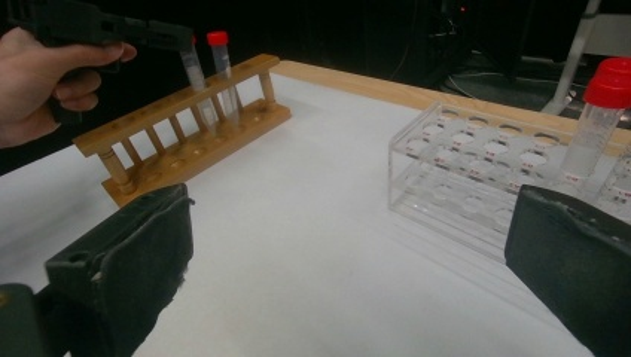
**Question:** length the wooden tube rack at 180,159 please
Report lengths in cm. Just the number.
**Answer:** 21.5

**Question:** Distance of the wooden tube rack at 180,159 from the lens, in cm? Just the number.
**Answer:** 38.3

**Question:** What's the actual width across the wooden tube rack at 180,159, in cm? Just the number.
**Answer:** 8.7

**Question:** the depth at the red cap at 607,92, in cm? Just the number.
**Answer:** 16.4

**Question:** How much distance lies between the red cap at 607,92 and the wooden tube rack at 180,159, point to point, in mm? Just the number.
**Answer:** 379

